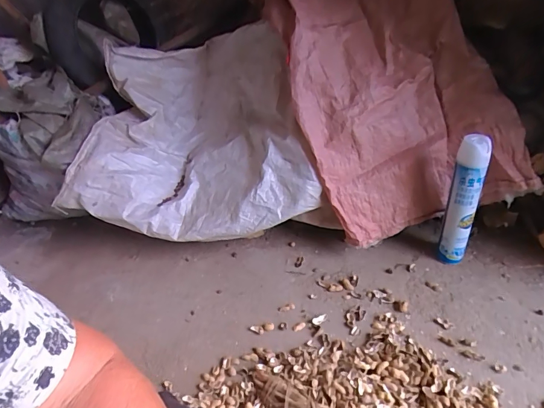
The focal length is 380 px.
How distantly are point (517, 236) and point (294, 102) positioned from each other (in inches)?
27.88

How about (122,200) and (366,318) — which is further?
(122,200)

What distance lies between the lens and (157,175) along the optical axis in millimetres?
1140

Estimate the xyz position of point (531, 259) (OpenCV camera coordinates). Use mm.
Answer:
(672, 143, 989)

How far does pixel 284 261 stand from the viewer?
42.69 inches

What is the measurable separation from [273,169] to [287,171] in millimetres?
39

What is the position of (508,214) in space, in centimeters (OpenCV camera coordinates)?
(66.0, 2.9, 106.6)

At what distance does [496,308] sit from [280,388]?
766mm

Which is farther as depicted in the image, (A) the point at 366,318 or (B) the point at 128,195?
(B) the point at 128,195

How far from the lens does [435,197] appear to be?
102.2 cm

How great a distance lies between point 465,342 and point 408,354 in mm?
141

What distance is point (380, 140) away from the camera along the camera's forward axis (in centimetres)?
102.7

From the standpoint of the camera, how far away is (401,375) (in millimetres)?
737

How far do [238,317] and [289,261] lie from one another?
0.778ft

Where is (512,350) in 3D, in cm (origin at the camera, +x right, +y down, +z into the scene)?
(49.2, 29.9, 78.1)

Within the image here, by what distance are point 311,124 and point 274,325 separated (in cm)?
51.9

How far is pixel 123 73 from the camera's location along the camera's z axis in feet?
3.83

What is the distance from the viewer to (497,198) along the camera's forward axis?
3.249ft

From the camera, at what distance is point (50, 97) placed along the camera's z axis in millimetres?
1087

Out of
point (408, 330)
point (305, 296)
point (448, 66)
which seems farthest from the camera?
point (448, 66)

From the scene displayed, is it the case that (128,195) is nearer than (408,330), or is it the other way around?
(408,330)

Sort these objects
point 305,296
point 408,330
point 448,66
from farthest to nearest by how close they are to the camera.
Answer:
1. point 448,66
2. point 305,296
3. point 408,330

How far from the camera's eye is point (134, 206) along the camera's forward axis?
1079 millimetres
